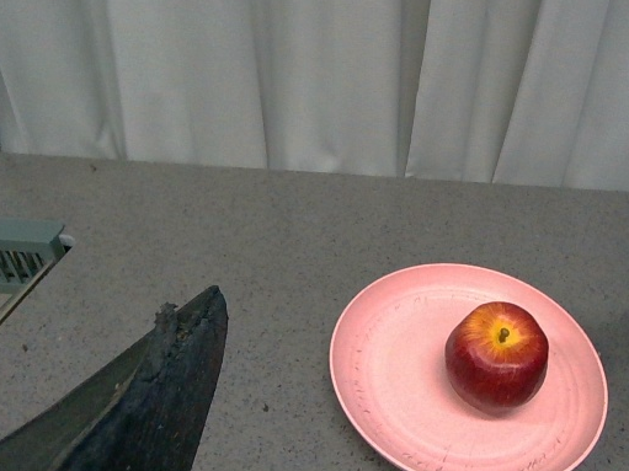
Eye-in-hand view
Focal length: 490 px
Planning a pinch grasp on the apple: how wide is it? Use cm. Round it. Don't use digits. eight centimetres
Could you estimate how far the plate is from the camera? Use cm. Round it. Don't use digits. forty centimetres
